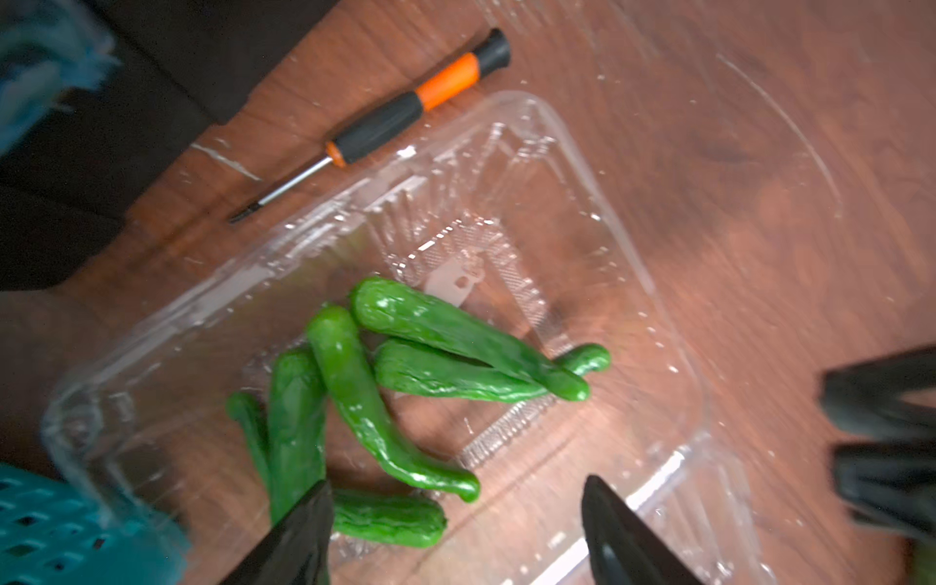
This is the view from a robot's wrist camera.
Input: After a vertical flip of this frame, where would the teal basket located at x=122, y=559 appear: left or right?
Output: left
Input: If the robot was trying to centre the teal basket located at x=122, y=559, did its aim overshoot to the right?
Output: yes
